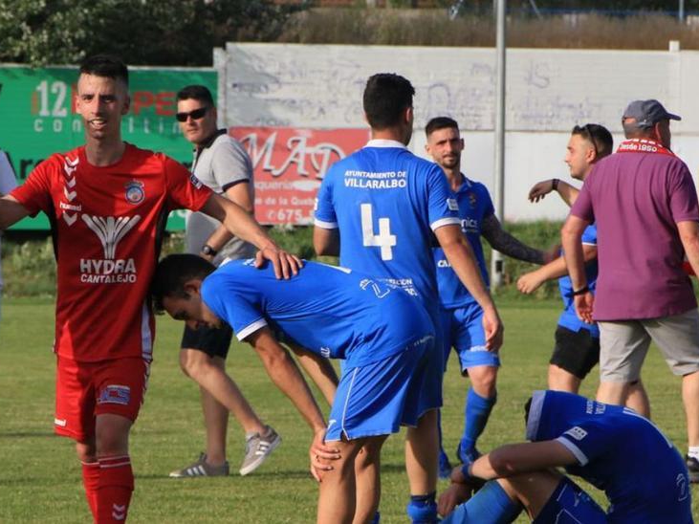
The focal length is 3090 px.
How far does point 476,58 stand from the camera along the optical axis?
66.8 metres

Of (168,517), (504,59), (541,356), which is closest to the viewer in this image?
(168,517)

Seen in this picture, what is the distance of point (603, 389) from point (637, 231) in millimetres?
898

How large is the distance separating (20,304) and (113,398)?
3625cm

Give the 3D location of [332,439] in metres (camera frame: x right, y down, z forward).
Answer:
(-0.07, 0.68, 11.80)

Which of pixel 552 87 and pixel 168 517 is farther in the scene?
pixel 552 87

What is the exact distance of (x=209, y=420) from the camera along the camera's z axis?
59.1 feet

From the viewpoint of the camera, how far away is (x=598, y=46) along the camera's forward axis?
7829 centimetres

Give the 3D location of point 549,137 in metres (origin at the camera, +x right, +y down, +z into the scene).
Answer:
(3.89, -2.43, 60.23)

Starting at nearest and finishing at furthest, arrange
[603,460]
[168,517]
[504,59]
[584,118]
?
[603,460] → [168,517] → [504,59] → [584,118]

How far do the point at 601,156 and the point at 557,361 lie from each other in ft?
4.38

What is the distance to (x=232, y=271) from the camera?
11.7 metres

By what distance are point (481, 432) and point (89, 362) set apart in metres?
5.69

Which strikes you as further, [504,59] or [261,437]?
[504,59]

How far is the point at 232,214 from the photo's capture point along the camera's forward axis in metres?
12.8

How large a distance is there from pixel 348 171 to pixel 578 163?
4.78 metres

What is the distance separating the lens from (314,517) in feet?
49.4

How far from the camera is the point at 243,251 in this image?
58.3ft

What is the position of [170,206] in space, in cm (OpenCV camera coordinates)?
(-74, -23, 1286)

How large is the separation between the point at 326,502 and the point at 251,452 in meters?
5.79

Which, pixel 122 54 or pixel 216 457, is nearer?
pixel 216 457

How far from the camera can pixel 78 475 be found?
17.8 m

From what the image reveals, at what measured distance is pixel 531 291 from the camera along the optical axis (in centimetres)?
1814
